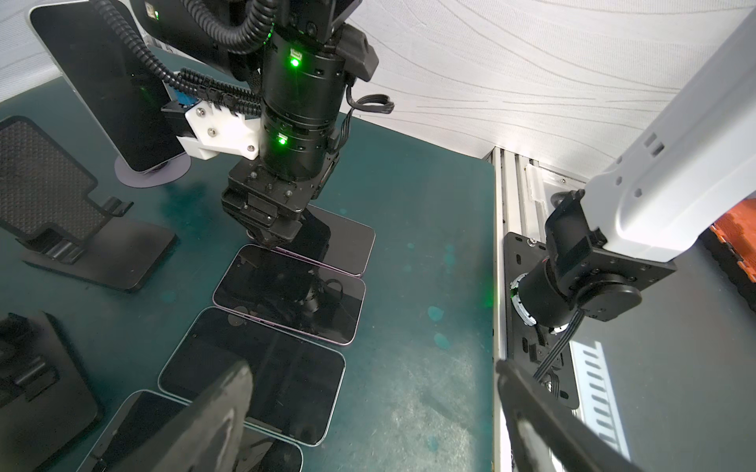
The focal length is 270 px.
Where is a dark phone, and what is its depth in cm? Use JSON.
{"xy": [297, 369], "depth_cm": 24.3}
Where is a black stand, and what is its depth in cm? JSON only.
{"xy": [127, 248], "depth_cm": 27.7}
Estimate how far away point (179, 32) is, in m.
0.16
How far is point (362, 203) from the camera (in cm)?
37.8
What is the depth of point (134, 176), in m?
0.33
